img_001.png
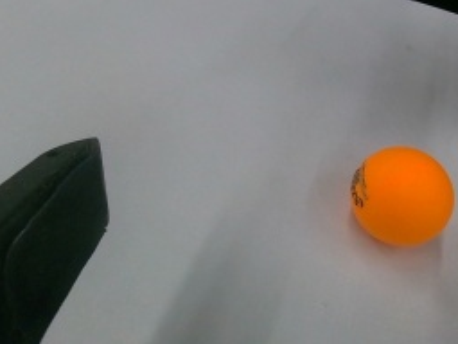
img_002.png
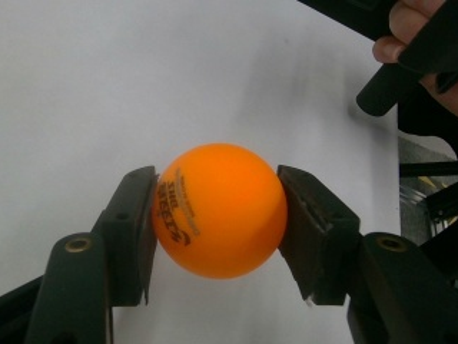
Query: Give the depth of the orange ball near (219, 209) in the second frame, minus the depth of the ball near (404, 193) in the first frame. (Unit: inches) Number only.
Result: -3.0
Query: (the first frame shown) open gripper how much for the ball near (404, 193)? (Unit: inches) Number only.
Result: 1.5
